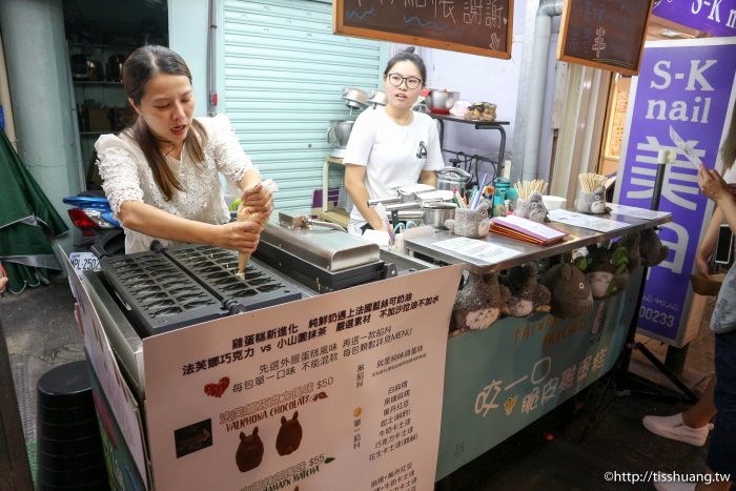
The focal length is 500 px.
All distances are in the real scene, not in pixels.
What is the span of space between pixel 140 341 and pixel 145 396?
15cm

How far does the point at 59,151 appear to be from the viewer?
4.52 metres

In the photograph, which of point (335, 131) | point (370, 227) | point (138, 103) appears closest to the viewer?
point (138, 103)

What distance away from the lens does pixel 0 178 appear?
4145 mm

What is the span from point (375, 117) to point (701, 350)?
3295mm

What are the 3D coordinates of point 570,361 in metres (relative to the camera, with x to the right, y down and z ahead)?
(1.04, 0.59, 2.58)

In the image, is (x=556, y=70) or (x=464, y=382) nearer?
(x=464, y=382)

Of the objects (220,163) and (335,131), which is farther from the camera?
(335,131)

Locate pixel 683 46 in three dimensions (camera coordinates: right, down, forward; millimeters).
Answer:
(2049, -1289, 3250)

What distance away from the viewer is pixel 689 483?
248cm

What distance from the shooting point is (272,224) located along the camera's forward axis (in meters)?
1.81

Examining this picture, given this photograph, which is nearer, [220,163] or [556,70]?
[220,163]

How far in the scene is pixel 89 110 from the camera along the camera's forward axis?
19.8ft

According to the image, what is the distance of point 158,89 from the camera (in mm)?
1688

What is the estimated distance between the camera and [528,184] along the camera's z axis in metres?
2.48

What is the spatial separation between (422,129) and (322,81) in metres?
2.60

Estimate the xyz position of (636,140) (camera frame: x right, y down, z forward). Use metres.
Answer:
(1.90, -0.74, 3.55)

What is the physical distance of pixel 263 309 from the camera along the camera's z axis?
3.97 ft

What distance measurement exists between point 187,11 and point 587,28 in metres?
3.26

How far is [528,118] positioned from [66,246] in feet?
14.3

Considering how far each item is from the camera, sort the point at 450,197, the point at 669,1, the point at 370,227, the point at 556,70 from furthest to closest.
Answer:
the point at 556,70 > the point at 669,1 > the point at 370,227 > the point at 450,197

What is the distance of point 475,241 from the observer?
2.01 meters

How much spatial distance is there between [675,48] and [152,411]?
12.2ft
